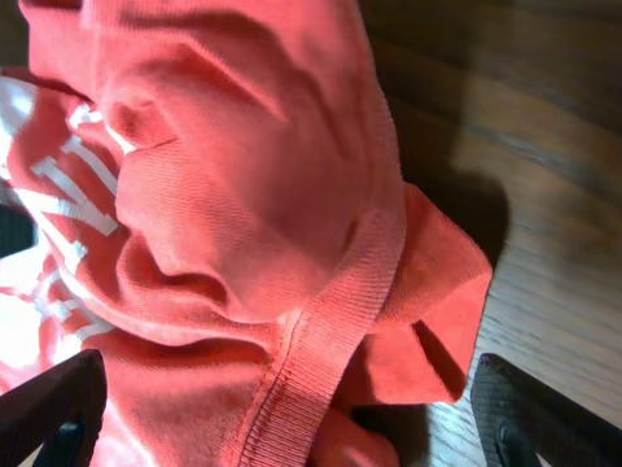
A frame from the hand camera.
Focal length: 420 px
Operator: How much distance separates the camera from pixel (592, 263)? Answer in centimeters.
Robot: 11.7cm
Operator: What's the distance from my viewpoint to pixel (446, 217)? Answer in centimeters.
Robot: 11.9cm
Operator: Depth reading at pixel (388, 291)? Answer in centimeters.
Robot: 10.5cm
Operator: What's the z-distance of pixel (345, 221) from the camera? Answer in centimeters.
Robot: 10.2cm
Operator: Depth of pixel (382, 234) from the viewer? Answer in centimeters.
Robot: 10.5cm
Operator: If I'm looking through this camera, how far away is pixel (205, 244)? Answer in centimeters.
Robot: 9.5cm
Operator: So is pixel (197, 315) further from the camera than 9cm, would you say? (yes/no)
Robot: Yes
